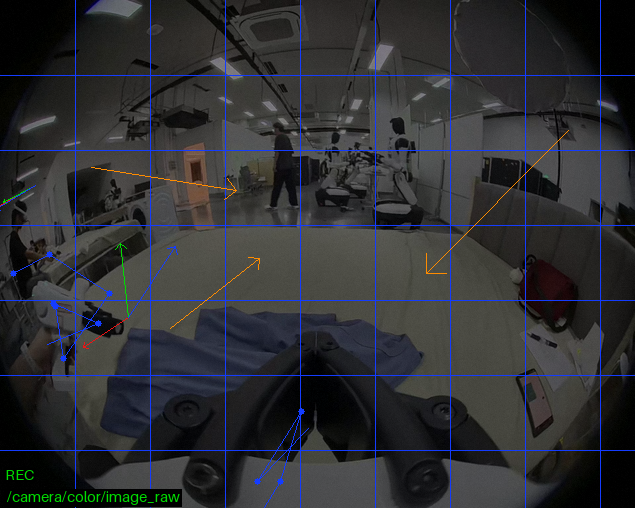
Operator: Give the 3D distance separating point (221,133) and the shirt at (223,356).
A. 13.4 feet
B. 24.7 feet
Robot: B.
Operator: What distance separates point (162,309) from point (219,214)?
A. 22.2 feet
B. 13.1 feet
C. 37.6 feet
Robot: B.
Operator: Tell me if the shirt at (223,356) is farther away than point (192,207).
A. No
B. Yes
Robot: A.
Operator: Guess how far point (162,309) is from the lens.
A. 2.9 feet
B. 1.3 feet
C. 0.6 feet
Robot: B.
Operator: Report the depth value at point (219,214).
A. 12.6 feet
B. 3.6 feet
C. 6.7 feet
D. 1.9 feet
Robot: A.
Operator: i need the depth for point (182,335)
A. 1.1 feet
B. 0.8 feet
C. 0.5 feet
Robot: A.
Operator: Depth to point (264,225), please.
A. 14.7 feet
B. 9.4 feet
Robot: B.
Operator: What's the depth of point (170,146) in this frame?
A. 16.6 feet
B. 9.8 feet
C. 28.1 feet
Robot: A.
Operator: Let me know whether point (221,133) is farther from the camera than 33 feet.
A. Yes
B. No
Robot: B.
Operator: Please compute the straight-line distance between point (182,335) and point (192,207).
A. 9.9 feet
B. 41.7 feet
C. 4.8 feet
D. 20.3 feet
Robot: D.
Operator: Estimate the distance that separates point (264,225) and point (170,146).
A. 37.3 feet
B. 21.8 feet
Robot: B.
